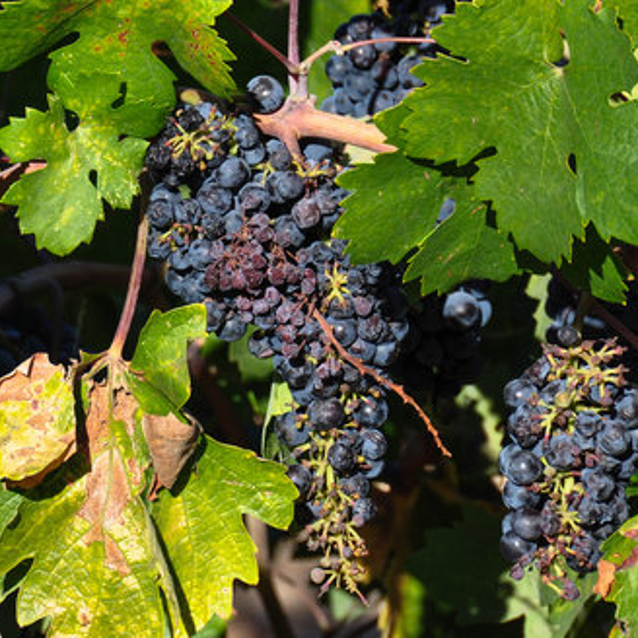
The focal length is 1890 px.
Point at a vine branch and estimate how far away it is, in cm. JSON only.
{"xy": [380, 380], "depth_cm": 73.0}
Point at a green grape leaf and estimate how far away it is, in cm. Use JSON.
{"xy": [539, 115], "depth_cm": 71.1}
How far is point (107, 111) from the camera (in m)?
0.74
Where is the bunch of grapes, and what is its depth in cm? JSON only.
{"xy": [286, 304], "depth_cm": 73.3}
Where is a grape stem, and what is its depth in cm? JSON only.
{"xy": [131, 290], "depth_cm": 75.8}
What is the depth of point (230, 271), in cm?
72.5
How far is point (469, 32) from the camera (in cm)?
70.7
